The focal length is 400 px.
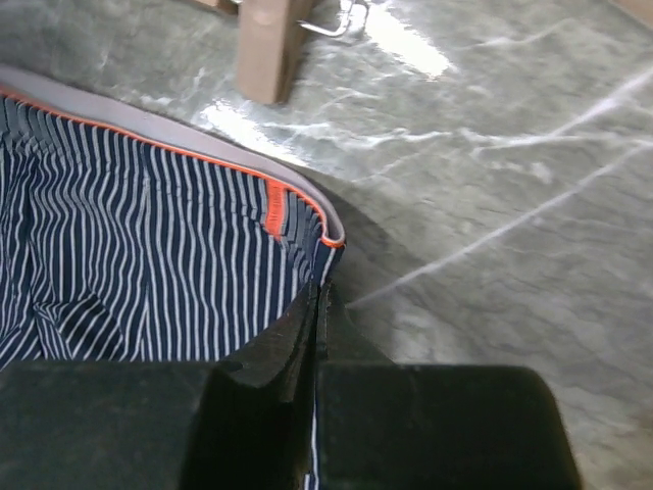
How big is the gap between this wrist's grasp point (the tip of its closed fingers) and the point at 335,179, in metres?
0.055

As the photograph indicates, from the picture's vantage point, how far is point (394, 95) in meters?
0.160

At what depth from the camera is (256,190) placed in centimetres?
18.6

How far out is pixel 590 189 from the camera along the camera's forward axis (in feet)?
0.478

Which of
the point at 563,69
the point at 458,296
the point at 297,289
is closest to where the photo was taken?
the point at 563,69

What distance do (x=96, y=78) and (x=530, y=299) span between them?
23.6cm

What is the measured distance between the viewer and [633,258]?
147 millimetres

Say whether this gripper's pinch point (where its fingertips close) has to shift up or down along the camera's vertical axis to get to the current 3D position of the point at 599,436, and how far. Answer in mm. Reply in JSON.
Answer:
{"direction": "down", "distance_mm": 63}

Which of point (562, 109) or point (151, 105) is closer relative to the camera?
point (562, 109)

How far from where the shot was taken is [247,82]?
0.560 ft

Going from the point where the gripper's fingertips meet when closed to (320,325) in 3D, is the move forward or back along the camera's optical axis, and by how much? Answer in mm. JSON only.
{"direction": "back", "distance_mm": 46}

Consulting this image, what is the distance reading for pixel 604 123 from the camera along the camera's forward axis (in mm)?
139

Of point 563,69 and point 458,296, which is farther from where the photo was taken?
point 458,296

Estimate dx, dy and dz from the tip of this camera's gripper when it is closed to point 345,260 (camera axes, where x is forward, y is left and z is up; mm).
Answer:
(37, -11, 10)

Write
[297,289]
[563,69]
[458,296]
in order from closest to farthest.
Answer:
[563,69]
[458,296]
[297,289]

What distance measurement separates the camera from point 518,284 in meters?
0.163

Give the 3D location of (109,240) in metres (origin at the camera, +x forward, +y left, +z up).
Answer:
(0.226, 0.127, 0.001)

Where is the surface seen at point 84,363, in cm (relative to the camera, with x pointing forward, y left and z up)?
(3.4, 2.2, -1.0)

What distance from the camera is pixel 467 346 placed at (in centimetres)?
17.7

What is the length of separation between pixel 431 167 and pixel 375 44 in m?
0.053

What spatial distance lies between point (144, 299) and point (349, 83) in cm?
16.4

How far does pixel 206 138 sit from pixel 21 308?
0.629ft

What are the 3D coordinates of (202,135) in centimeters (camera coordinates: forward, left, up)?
(19.2, 6.3, 5.2)

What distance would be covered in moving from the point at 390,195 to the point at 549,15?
84mm

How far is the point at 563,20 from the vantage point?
0.136 metres

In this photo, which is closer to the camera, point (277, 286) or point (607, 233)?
point (607, 233)

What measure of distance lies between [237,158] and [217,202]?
0.024 meters
